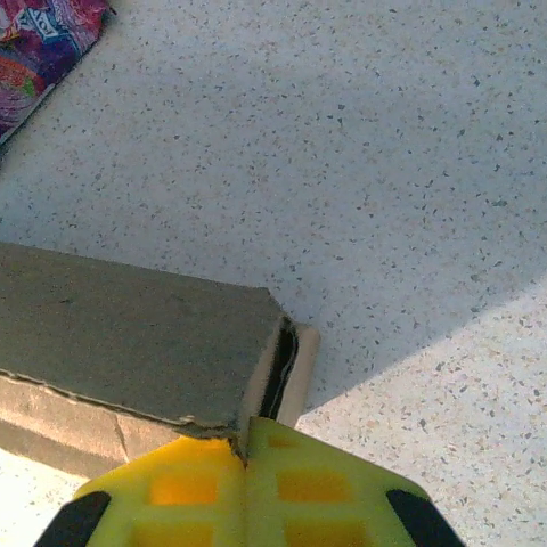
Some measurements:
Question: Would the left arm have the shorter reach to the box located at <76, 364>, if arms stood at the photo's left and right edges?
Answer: yes

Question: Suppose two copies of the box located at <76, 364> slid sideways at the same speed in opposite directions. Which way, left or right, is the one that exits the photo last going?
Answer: right

